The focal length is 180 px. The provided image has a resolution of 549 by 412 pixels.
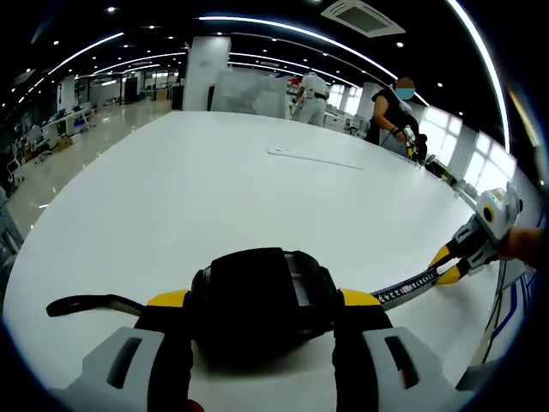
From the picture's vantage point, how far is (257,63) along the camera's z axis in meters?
4.929

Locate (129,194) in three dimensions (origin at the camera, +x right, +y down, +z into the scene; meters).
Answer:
(-0.218, -0.023, 0.217)

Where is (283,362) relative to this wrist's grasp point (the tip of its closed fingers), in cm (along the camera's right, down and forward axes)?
(0.6, 6.0, -1.3)

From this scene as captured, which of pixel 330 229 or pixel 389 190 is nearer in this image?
pixel 330 229

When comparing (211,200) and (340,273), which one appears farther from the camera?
(211,200)

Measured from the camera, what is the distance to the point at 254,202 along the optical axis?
0.864 ft

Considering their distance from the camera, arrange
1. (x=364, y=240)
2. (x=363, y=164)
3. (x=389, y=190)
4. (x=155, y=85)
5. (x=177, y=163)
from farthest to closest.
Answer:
(x=155, y=85), (x=363, y=164), (x=389, y=190), (x=177, y=163), (x=364, y=240)

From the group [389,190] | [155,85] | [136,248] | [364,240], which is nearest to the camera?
[136,248]

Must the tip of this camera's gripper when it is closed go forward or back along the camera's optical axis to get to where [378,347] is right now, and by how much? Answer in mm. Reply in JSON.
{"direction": "back", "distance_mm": 68}

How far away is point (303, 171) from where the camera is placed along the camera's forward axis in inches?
15.38

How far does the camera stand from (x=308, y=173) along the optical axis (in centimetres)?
38.6

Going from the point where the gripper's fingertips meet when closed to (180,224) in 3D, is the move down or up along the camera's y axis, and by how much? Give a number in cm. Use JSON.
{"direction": "up", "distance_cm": 4.0}

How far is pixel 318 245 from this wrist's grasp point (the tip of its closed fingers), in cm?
11.7

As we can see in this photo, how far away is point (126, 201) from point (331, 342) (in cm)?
30.6

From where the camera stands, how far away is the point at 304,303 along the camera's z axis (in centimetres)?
7.2

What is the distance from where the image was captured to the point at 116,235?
0.156m

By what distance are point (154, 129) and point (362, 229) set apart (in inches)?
26.58

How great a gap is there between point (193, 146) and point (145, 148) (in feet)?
0.426

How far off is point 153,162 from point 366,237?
0.412 meters

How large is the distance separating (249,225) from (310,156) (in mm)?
343

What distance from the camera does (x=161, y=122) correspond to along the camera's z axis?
58.5 centimetres

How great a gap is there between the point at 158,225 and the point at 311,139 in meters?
0.650

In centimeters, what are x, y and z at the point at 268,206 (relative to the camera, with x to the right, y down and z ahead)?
(-0.4, -0.4, 26.1)

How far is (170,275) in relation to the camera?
144mm

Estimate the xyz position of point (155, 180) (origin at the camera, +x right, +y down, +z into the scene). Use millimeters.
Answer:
(-193, -48, 259)

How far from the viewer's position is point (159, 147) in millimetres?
373

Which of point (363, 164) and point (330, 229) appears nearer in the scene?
point (330, 229)
